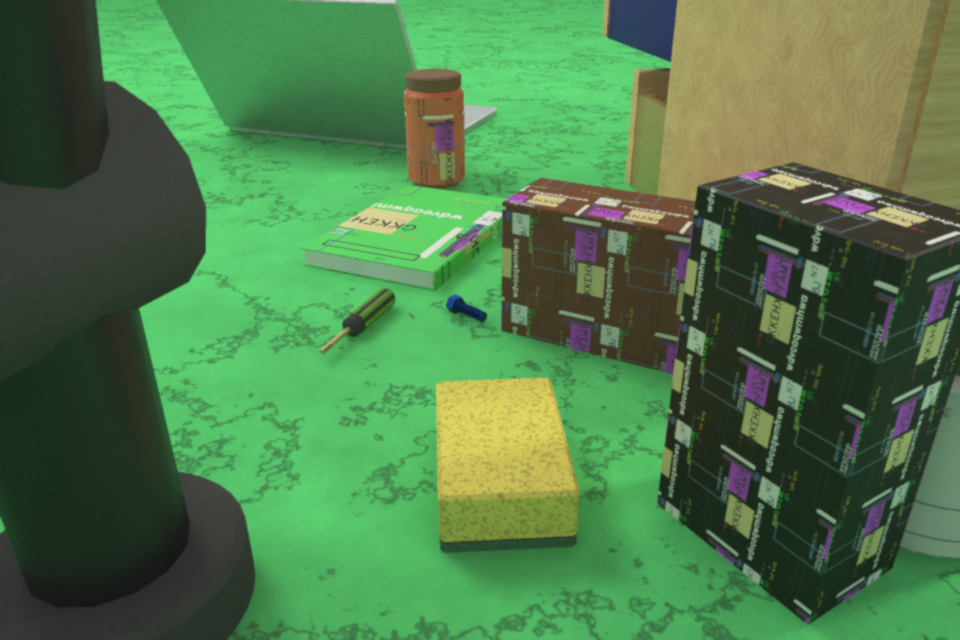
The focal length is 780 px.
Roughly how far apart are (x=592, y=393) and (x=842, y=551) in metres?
0.198

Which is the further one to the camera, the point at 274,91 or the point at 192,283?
the point at 274,91

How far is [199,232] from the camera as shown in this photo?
0.941 feet

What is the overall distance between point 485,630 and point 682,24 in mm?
487

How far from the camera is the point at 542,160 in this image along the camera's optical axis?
37.78 inches

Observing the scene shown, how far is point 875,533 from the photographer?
33.5cm

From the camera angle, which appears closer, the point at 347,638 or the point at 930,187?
the point at 347,638

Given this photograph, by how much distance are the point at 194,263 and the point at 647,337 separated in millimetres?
311

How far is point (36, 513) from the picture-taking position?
0.281m

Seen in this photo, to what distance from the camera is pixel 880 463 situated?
309 millimetres

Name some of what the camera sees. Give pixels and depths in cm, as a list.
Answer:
- bolt (464, 308): 58.7 cm
- book (410, 237): 69.2 cm

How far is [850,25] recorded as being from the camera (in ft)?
1.412

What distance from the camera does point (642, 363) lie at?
1.720 feet

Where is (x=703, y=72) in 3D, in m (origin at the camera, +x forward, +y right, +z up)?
(0.591, 0.170, 0.188)

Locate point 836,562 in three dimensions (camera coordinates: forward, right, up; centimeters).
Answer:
(32.4, 14.9, -10.1)

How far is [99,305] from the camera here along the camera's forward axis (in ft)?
0.842

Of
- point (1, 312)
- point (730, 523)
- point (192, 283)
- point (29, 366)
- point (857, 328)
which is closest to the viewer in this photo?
point (1, 312)

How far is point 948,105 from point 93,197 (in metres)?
0.401
